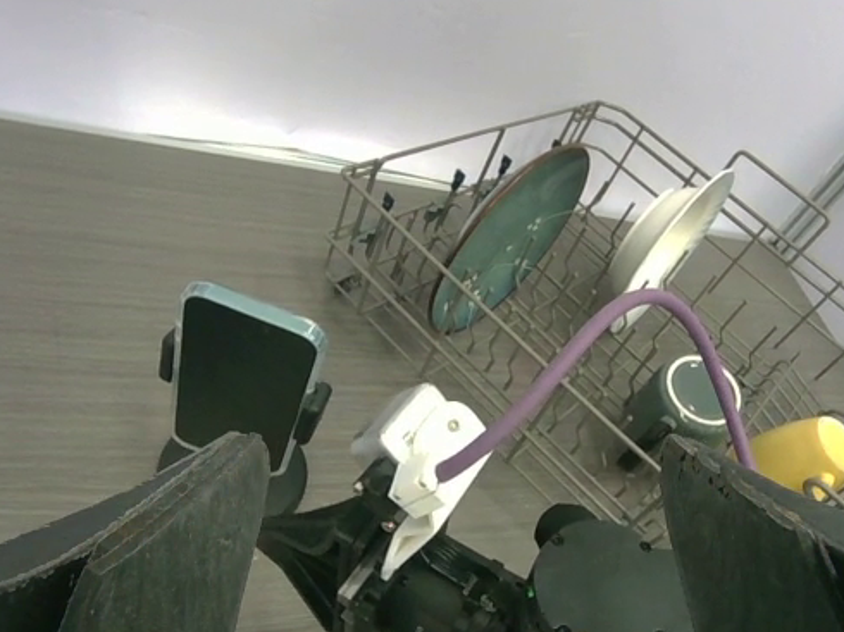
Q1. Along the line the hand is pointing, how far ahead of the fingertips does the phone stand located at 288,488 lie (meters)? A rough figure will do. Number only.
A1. 0.19

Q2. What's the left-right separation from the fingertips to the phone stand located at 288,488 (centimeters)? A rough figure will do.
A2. left 15

